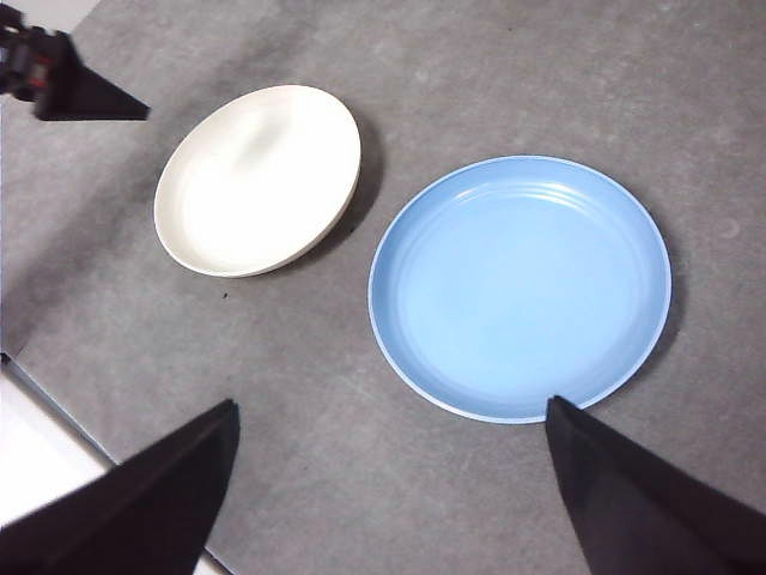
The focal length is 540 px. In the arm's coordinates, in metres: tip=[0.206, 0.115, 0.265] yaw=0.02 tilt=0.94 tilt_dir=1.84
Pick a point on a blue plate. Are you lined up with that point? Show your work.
Blue plate: at (522, 288)
Spot straight below the gripper: (521, 532)
Error right in the picture ~ 0.021 m
Error up in the picture ~ 0.157 m
Picture right, in the arm's axes = (cos(yaw), sin(yaw)) = (cos(0.02), sin(0.02)) = (1.000, 0.020)
Picture up, in the arm's axes = (-sin(yaw), cos(yaw)) = (-0.020, 1.000)
Move = error right * picture right + error up * picture up = 0.021 * (1.000, 0.020) + 0.157 * (-0.020, 1.000) = (0.018, 0.157) m
Goal = tip + move = (0.206, 0.115) + (0.018, 0.157) = (0.224, 0.272) m
Distance to move = sqrt(0.018**2 + 0.157**2) = 0.158 m
Lined up (within 0.02 m)? 0.158 >= 0.02, so no
